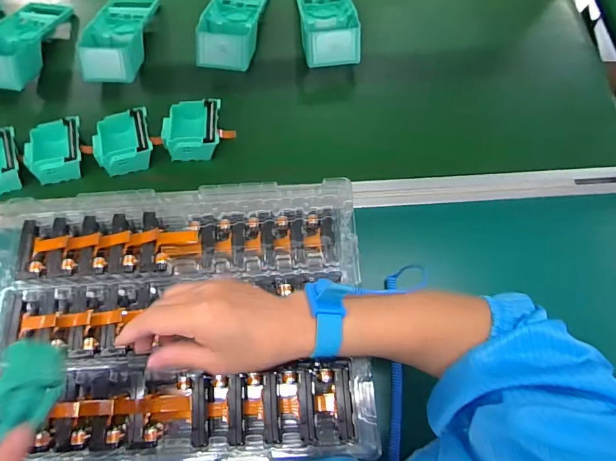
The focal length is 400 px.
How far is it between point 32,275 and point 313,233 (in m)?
0.304

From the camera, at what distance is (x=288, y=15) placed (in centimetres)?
68.7

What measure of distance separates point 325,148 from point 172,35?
30.7 cm

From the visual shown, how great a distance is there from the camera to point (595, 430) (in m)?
0.248

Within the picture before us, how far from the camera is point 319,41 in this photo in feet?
1.959

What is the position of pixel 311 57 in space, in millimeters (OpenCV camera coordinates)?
(4, -256, 606)

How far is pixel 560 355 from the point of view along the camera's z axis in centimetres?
30.8

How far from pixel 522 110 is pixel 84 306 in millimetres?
797

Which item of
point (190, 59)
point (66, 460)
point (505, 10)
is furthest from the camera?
point (505, 10)

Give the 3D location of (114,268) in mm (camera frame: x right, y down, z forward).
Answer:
(-204, 40, 410)

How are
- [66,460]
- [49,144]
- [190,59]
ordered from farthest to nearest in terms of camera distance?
[190,59]
[49,144]
[66,460]

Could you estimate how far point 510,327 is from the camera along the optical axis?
1.073ft

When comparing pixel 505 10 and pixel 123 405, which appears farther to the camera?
pixel 505 10

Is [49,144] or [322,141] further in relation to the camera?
[322,141]

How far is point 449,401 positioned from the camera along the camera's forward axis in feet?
1.056

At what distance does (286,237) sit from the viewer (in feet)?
1.464

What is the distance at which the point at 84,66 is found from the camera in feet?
1.864

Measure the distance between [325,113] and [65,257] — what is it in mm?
422

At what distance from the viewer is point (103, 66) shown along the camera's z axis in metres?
0.577

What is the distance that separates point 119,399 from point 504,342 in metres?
0.334

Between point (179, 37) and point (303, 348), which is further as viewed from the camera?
point (179, 37)

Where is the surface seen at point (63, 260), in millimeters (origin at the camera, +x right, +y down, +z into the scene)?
(-260, 32, 410)

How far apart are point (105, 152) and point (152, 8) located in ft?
0.923
